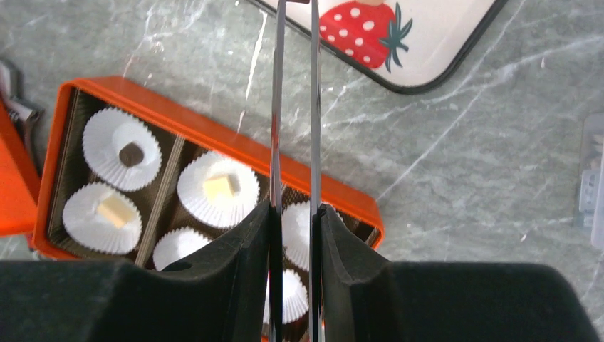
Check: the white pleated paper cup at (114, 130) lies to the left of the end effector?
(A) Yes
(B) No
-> A
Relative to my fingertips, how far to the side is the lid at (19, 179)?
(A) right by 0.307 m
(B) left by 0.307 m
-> B
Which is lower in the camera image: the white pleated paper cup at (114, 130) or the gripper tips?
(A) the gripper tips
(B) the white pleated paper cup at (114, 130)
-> A
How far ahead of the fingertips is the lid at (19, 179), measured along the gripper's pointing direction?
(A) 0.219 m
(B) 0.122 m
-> B
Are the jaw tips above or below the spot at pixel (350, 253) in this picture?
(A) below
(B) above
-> B
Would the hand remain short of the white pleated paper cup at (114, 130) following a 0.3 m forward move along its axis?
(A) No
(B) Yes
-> A
